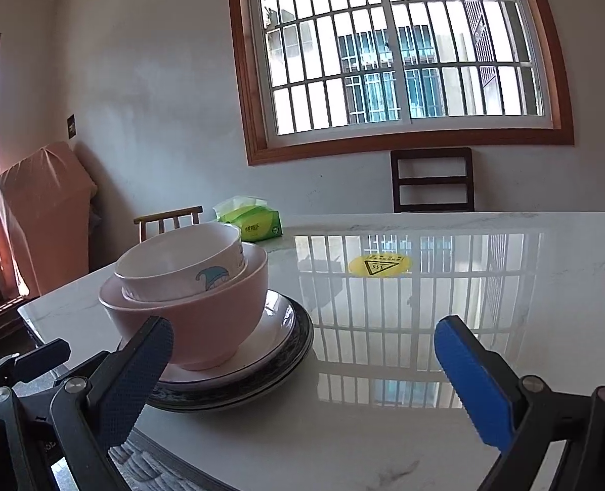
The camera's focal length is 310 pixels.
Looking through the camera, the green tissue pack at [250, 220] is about 25.9 inches away.
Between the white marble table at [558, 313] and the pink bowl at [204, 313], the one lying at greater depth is the white marble table.
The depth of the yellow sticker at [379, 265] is 18.1 inches.
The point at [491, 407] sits 2.6 inches from the camera.
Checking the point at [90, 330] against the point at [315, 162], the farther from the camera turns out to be the point at [315, 162].
